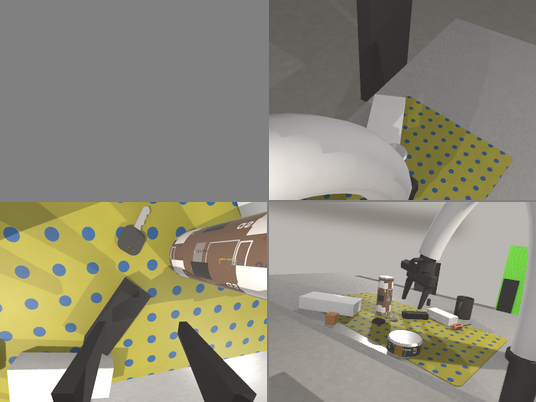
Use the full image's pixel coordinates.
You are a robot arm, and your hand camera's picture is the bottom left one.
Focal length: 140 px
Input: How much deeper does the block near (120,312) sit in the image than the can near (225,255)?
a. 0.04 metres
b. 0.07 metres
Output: b.
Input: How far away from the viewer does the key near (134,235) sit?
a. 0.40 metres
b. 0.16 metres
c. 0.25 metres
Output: b.
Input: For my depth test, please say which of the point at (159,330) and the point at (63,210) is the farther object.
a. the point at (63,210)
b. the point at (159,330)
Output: b.
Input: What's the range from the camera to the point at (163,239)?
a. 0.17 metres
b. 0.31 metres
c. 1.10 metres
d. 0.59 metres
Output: a.
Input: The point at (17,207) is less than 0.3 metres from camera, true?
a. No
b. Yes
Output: b.
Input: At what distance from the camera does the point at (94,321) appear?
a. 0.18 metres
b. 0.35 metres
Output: a.
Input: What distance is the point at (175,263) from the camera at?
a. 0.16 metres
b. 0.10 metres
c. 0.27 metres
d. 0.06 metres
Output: a.
